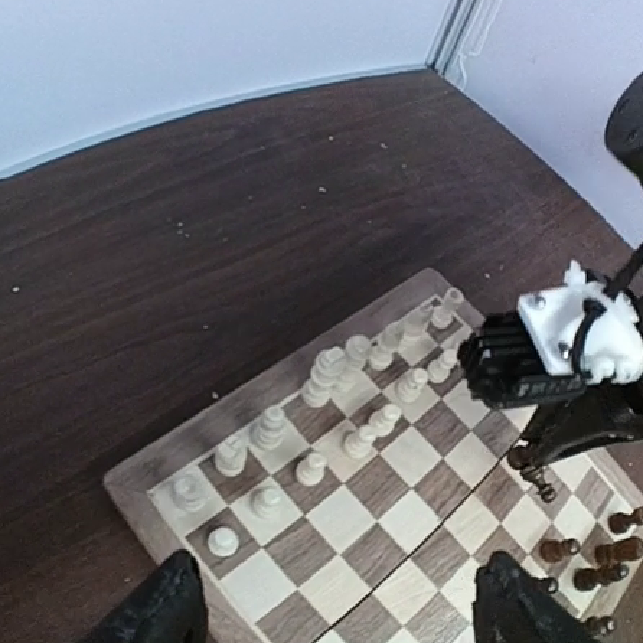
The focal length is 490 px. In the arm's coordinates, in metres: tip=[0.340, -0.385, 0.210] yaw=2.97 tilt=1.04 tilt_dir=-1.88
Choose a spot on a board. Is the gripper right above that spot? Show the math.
Board: at (362, 565)
Spot straight below the gripper: (268, 602)
Error right in the image ≈ 0.052 m
Error up in the image ≈ 0.023 m
Image right, in the arm's axes = (cos(yaw), sin(yaw)) = (cos(2.97), sin(2.97)) = (-0.985, 0.171)
Image up, in the arm's axes = (-sin(yaw), cos(yaw)) = (-0.171, -0.985)
Move = error right × image right + error up × image up = 0.052 × (-0.985, 0.171) + 0.023 × (-0.171, -0.985) = (-0.055, -0.014) m
New position = tip + move = (0.340, -0.385) + (-0.055, -0.014) = (0.285, -0.399) m
Length of the move = √((-0.055)² + (-0.014)²) = 0.057 m
Lined up (within 0.02 m)? 0.057 ≥ 0.02, so no
